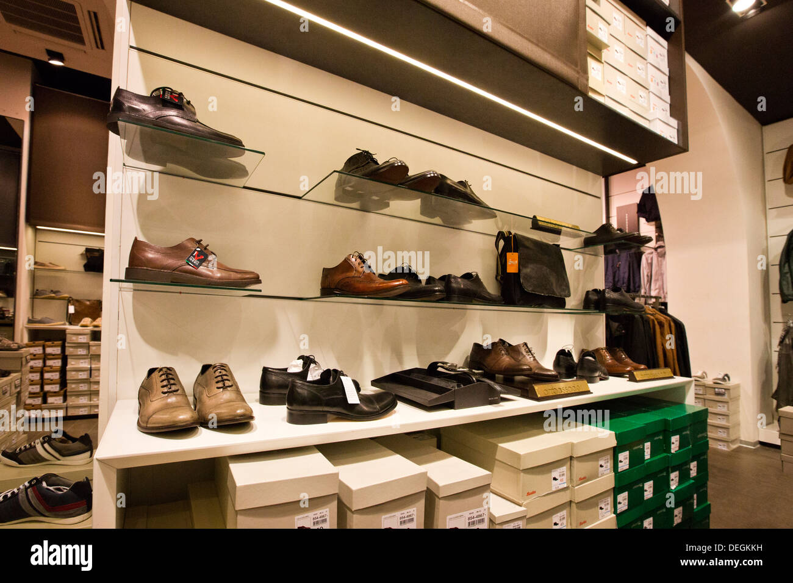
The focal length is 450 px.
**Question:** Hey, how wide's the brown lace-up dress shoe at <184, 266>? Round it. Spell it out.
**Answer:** Four inches

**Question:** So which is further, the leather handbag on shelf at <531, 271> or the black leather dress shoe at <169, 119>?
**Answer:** The leather handbag on shelf

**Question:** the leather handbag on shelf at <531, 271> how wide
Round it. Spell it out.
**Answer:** Ten inches

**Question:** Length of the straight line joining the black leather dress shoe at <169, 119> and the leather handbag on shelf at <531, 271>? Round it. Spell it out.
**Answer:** Forty-six inches

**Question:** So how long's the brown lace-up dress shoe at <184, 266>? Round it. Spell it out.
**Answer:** Eleven inches

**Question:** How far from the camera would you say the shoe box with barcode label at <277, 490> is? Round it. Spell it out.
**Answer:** Twenty-nine inches

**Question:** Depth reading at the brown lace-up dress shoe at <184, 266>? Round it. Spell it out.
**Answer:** Thirty-seven inches

